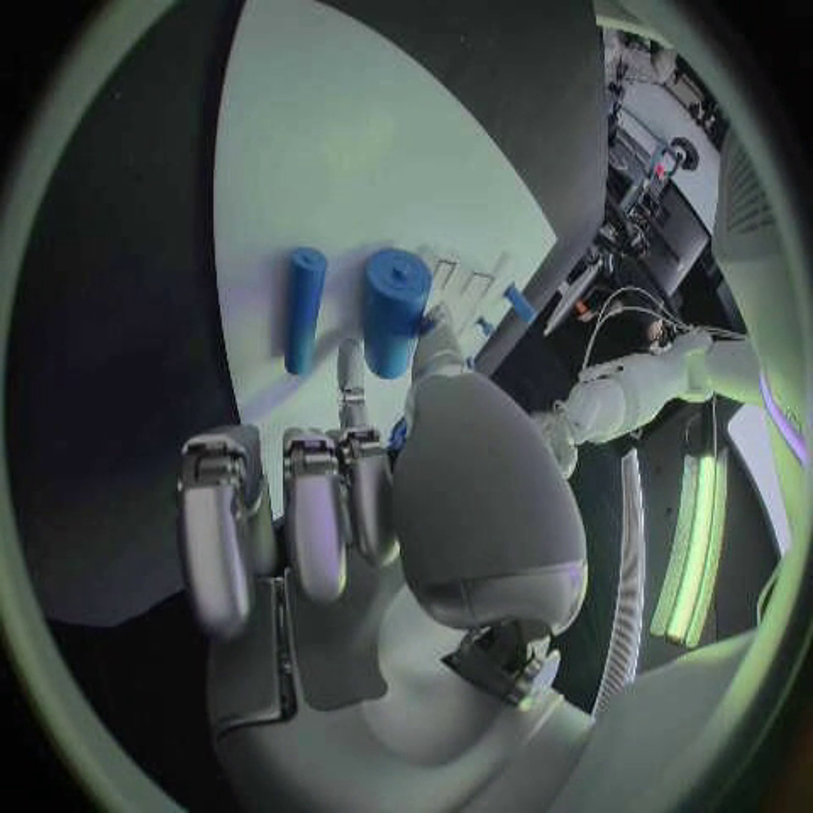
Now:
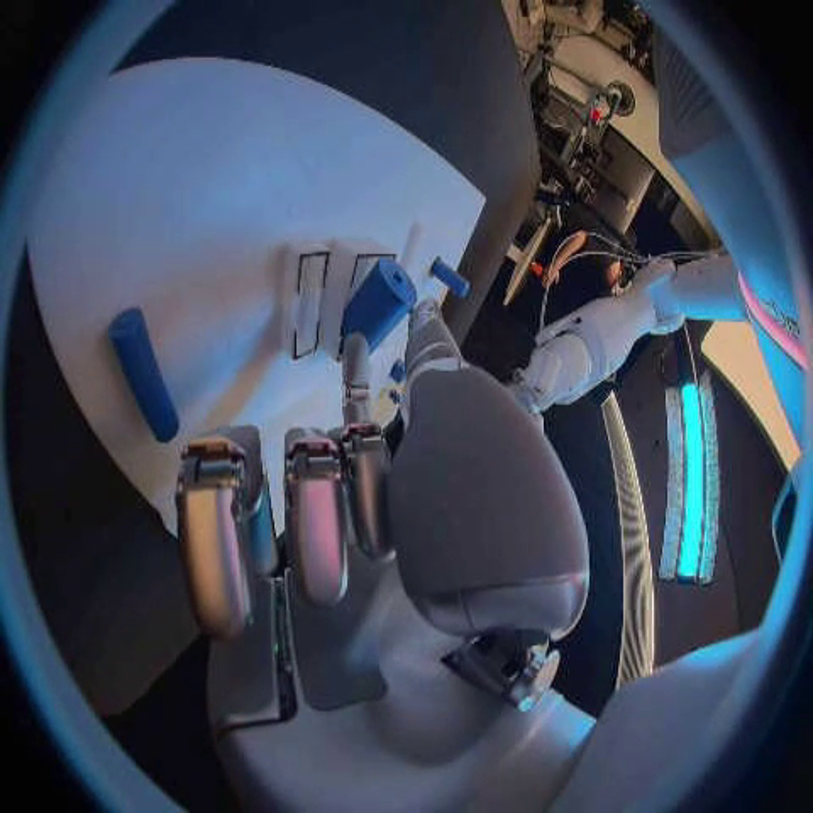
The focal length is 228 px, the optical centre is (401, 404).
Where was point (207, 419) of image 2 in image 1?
[319, 367]
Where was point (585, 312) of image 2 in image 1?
[626, 362]
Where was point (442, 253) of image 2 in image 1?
[517, 279]
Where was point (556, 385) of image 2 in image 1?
[593, 423]
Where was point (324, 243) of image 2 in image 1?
[448, 251]
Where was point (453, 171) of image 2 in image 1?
[540, 214]
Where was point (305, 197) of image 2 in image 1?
[448, 211]
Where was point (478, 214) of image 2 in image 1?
[548, 251]
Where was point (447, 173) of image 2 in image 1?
[536, 215]
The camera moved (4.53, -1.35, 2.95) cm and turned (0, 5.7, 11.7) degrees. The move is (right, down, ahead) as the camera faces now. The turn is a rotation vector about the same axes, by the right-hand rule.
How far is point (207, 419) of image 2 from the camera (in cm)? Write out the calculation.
In image 1: (319, 367)
Lens distortion: too large to triangulate
Depth by eye ≈ 10.6 cm
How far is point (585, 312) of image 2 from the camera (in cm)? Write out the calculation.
In image 1: (626, 362)
Lens distortion: too large to triangulate
Depth by eye ≈ 32.9 cm
